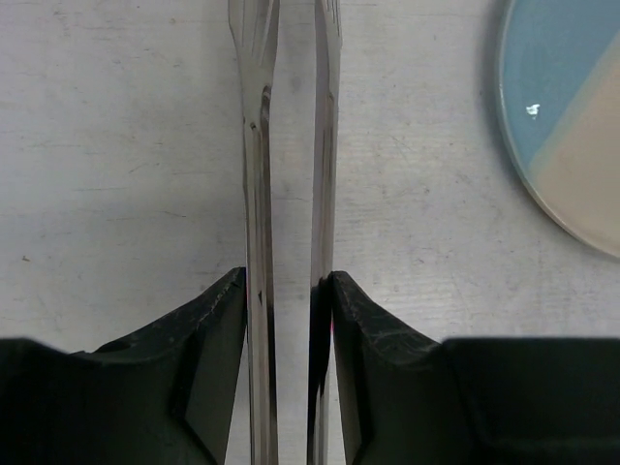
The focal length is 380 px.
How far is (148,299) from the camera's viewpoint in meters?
0.207

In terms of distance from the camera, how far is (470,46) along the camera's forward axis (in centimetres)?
19.9

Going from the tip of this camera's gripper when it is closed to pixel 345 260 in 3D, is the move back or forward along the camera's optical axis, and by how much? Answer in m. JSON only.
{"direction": "forward", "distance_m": 0.060}

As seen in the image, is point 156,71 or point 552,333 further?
point 552,333

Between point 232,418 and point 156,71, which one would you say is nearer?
point 156,71

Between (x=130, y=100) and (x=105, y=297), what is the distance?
0.348 ft

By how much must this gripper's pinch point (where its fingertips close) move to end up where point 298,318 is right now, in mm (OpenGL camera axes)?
(3, -29, -63)

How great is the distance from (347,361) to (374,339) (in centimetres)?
1.6

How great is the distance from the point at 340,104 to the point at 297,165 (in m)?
0.039

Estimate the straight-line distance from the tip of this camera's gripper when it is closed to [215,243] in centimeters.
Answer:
7.1

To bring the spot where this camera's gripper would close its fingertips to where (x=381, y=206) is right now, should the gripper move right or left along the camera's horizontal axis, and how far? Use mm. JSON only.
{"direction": "right", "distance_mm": 48}

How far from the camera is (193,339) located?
0.264 ft

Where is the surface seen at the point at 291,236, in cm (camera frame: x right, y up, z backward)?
(-0.6, 0.0, -20.7)

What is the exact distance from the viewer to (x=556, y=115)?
0.198m

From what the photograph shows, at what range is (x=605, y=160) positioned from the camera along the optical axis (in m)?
0.202

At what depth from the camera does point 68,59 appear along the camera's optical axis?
0.192m

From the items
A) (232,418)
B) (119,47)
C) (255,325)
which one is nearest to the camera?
(255,325)

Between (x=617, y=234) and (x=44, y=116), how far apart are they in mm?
312

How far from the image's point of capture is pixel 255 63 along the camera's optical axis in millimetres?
158

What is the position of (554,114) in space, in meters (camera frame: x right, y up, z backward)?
(0.133, 0.064, -0.198)

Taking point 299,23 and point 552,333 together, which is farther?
point 552,333

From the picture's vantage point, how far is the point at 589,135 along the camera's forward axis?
200 mm

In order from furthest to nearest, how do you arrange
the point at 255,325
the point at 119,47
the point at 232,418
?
the point at 232,418 > the point at 119,47 > the point at 255,325

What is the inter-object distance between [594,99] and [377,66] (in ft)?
0.380

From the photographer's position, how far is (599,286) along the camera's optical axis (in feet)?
0.712

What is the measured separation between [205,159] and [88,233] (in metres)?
0.075

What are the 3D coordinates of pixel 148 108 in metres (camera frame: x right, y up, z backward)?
(-0.080, 0.066, -0.196)
